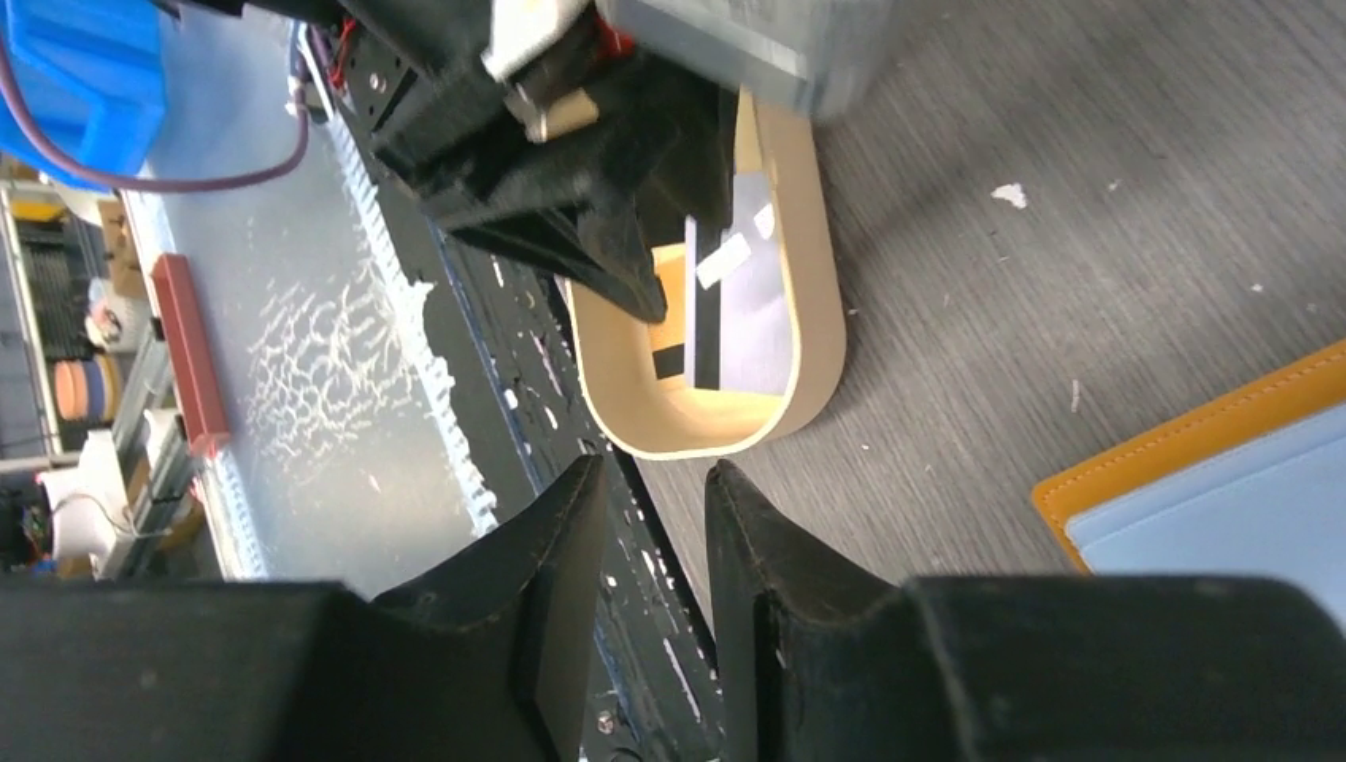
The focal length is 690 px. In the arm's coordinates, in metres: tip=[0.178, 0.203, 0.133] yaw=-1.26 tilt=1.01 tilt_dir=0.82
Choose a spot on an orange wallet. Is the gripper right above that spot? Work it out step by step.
Orange wallet: at (1302, 389)
Where the gripper would land: (871, 427)
Error right in the image ≈ 0.116 m
Error up in the image ≈ 0.016 m
Image right, in the arm's axes = (cos(yaw), sin(yaw)) = (cos(-1.26), sin(-1.26)) = (0.306, -0.952)
Image up, in the arm's axes = (-sin(yaw), cos(yaw)) = (0.952, 0.306)
Move = error right * image right + error up * image up = 0.116 * (0.306, -0.952) + 0.016 * (0.952, 0.306) = (0.051, -0.106) m
Goal = tip + move = (0.178, 0.203) + (0.051, -0.106) = (0.229, 0.097) m
Length of the move = sqrt(0.051^2 + (-0.106)^2) = 0.118 m
Lined up (within 0.02 m)? 0.118 >= 0.02, so no
